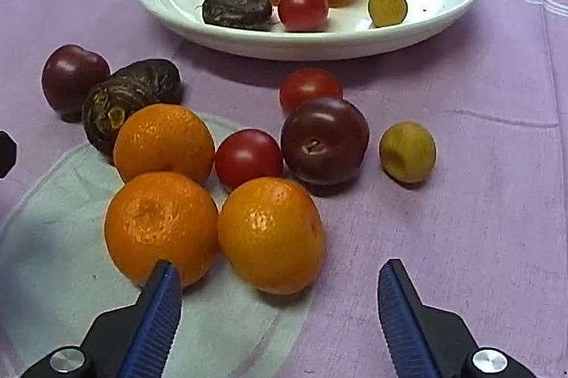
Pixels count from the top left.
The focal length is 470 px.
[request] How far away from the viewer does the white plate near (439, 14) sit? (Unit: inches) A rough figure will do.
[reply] Estimated at 9 in.
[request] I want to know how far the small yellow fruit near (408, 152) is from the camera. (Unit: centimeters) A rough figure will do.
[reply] Depth: 20 cm.
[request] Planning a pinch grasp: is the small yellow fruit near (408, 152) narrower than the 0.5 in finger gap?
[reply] No.
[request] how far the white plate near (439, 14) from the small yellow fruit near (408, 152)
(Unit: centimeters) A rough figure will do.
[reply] About 9 cm.
